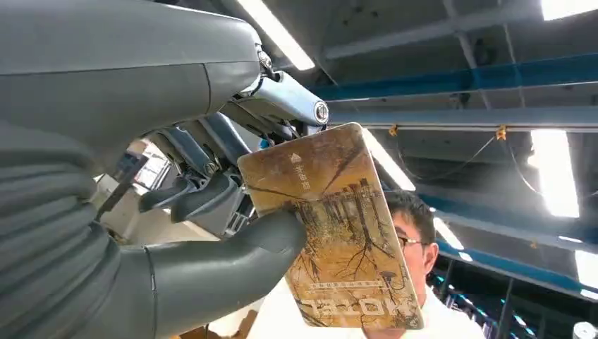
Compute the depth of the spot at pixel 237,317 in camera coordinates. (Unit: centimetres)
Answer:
about 64 cm
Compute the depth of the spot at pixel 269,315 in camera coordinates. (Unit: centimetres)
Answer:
about 39 cm
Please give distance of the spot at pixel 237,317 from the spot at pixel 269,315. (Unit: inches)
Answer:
about 12 in
